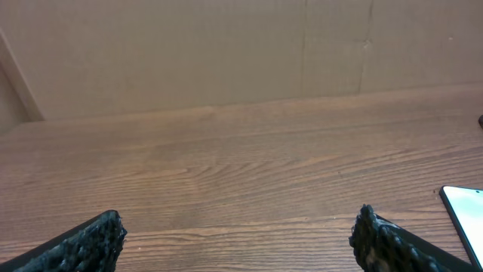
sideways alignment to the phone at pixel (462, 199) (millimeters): right by 263
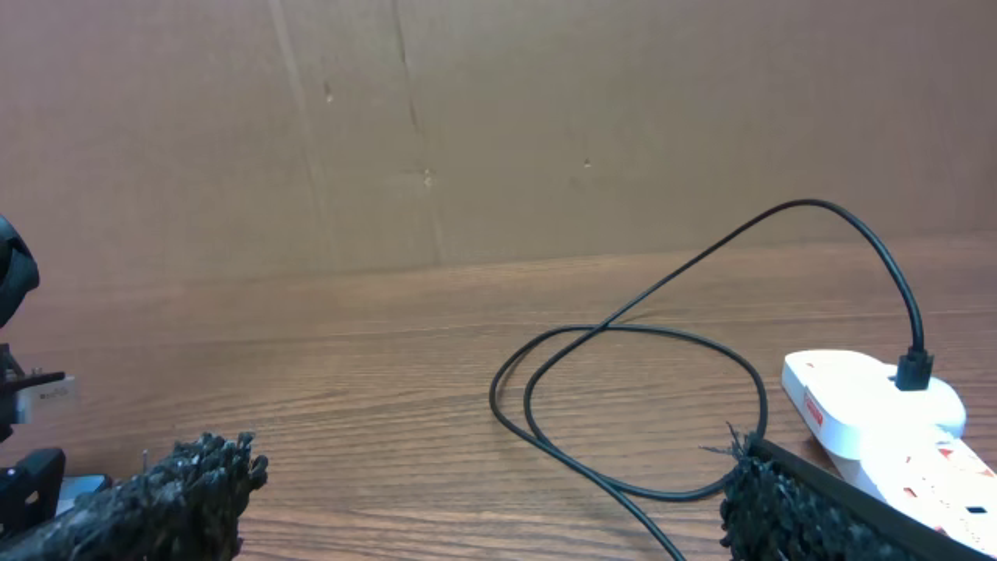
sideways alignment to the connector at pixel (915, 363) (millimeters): right by 238
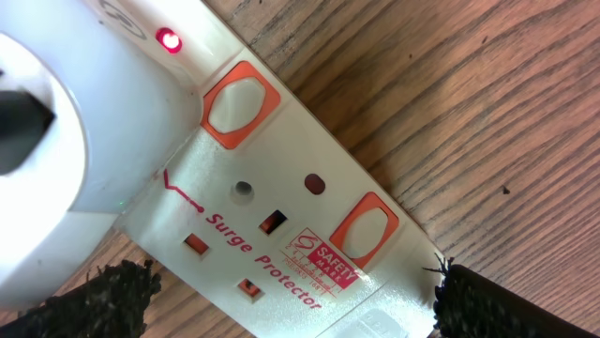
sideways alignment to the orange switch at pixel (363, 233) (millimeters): right by 21
